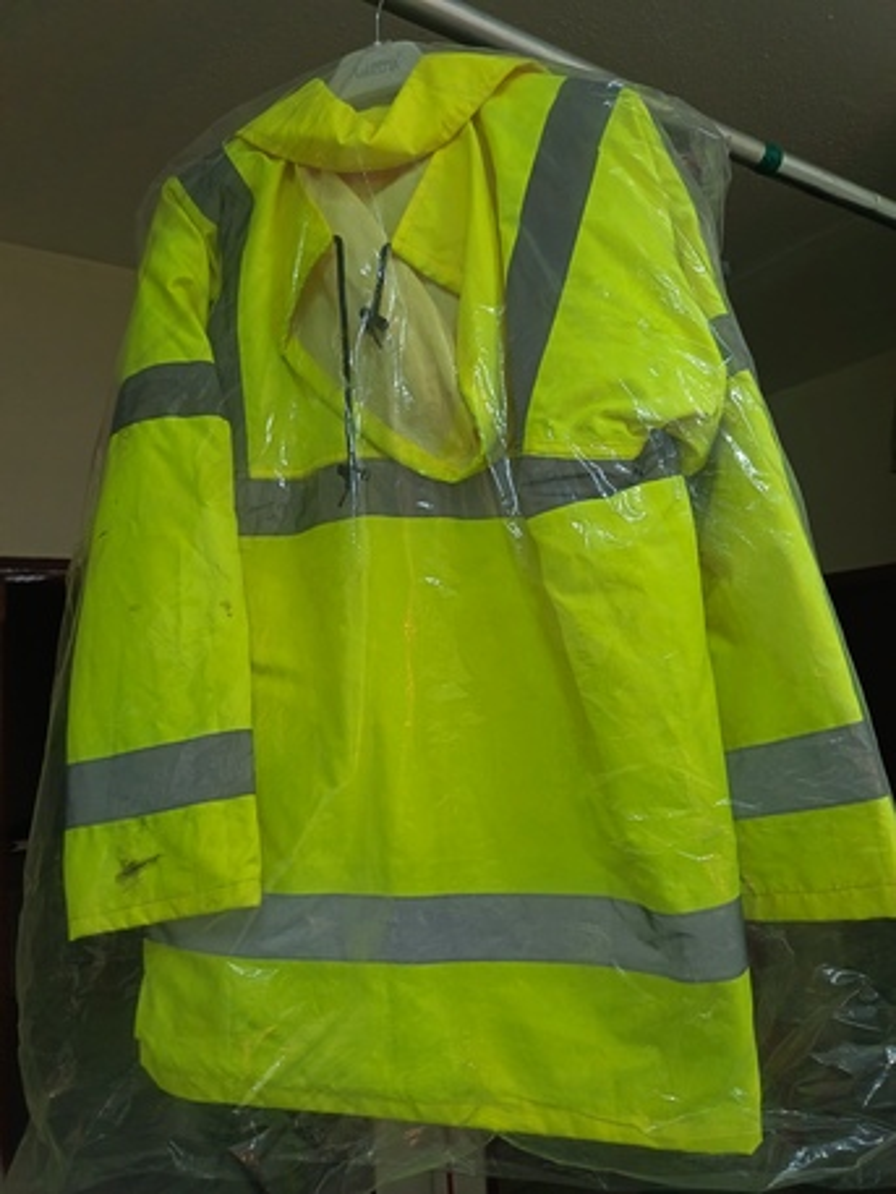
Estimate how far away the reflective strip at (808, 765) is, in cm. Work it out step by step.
Edges: (730, 793), (881, 760)
Physical size: about 12.0 cm
Apparent size = sqrt((881 - 730)^2 + (793 - 760)^2) = 155 px
Focal length: about 830 px
Distance from the camera = focal length * physical size / apparent size = 830 * 12.0 / 155 = 64.3 cm
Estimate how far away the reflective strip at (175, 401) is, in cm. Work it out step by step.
Edges: (113, 414), (224, 399)
Physical size: about 10.0 cm
Apparent size = sqrt((224 - 113)^2 + (414 - 399)^2) = 112 px
Distance from the camera = focal length * physical size / apparent size = 830 * 10.0 / 112 = 74.1 cm
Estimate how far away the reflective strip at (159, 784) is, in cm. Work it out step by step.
Edges: (66, 797), (253, 760)
Physical size: about 15.3 cm
Apparent size = sqrt((253 - 66)^2 + (797 - 760)^2) = 191 px
Distance from the camera = focal length * physical size / apparent size = 830 * 15.3 / 191 = 66.5 cm
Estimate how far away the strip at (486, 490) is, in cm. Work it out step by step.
Edges: (234, 506), (678, 467)
Physical size: about 37.9 cm
Apparent size = sqrt((678 - 234)^2 + (506 - 467)^2) = 446 px
Distance from the camera = focal length * physical size / apparent size = 830 * 37.9 / 446 = 70.5 cm
